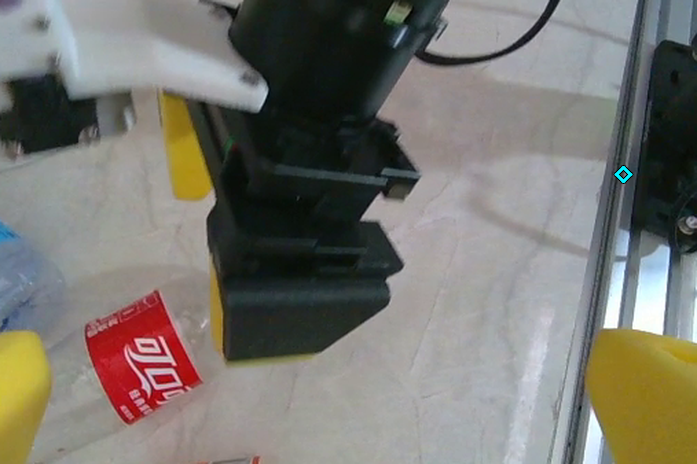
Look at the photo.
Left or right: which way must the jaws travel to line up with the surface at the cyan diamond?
right

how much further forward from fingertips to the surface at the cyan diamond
30.9 centimetres

